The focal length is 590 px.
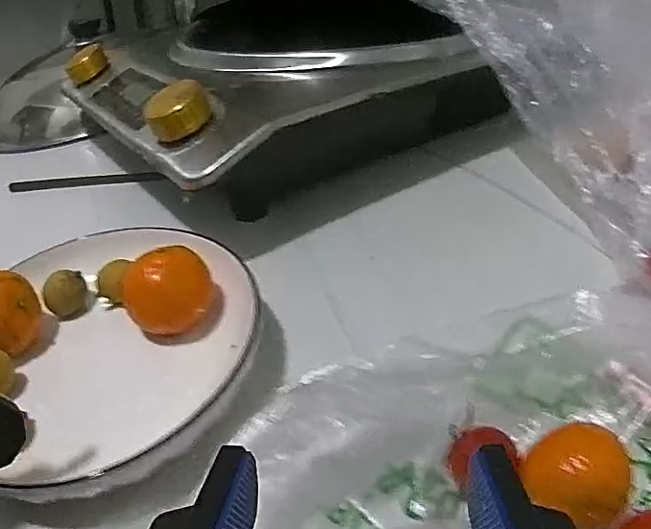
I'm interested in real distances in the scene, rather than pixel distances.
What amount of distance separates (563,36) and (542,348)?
257 mm

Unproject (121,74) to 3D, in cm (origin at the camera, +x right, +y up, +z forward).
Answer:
(-17.4, 16.3, 46.7)

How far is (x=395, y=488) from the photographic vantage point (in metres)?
0.210

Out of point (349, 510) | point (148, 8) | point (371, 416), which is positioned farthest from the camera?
point (148, 8)

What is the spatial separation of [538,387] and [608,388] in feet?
0.099

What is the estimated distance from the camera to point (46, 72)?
24.88 inches

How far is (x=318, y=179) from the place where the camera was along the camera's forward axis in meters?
0.408

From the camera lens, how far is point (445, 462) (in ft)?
0.692

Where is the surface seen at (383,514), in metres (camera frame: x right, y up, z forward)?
(0.021, -0.091, 0.203)

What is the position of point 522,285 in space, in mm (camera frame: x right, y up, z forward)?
(107, -11, 311)

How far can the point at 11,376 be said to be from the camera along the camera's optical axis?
10.11 inches

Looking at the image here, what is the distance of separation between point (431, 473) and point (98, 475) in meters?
0.124

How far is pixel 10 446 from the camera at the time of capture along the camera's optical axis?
116 mm

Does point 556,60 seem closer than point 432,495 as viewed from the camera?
No

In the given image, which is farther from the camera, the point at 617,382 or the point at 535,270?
the point at 535,270

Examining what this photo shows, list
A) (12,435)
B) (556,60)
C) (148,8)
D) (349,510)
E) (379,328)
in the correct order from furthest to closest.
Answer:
(148,8) → (556,60) → (379,328) → (349,510) → (12,435)

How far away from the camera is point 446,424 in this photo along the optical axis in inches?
8.62

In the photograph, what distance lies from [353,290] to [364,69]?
156mm

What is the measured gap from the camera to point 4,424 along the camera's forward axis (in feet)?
0.375

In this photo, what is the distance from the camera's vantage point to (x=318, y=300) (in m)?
0.315

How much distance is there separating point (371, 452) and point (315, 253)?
15.4cm

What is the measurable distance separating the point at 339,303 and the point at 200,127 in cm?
13.4

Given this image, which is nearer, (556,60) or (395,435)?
(395,435)
